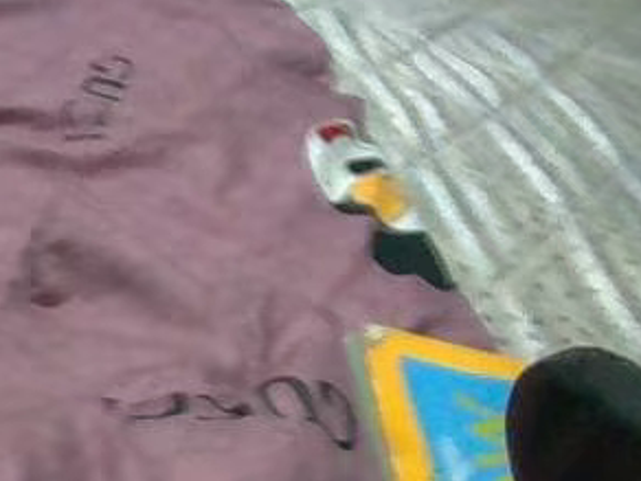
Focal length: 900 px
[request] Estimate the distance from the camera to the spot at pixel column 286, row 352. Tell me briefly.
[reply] 30.9 cm or so.
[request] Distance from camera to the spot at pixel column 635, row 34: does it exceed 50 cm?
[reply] yes
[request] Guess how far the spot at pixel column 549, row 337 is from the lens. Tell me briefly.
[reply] Its depth is about 44.1 cm.
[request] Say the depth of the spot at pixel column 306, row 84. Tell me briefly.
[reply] Close to 54.3 cm.
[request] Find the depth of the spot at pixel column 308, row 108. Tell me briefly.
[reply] I'd estimate 51.5 cm.
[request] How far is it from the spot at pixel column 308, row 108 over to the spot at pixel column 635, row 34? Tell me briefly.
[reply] It's about 45.1 cm.
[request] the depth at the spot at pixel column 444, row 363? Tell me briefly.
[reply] 35.0 cm, roughly.
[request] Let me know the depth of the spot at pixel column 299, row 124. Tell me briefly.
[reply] 49.7 cm from the camera.
